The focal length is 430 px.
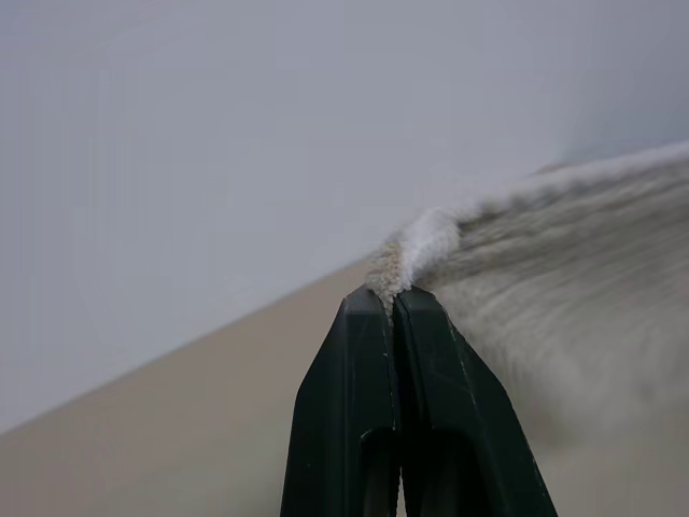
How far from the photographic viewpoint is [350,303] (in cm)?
8.1

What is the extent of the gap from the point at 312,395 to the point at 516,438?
2.9 cm

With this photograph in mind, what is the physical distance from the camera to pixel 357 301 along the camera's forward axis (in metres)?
0.081

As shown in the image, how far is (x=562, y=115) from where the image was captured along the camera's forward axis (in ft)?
2.568

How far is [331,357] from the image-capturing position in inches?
2.71

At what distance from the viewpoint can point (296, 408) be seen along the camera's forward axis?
0.063 metres

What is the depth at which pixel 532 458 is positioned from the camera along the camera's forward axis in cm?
5.8

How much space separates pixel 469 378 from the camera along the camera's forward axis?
0.213ft

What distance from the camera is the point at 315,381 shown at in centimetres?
6.6

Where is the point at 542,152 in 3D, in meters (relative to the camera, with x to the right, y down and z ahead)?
(0.366, -0.202, 0.786)

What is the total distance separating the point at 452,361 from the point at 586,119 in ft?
3.005

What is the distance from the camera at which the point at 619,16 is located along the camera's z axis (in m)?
0.770

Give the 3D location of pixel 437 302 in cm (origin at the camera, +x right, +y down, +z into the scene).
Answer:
(1.7, 0.8, 8.1)

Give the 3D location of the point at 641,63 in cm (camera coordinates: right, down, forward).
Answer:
(58.7, -39.3, 83.2)
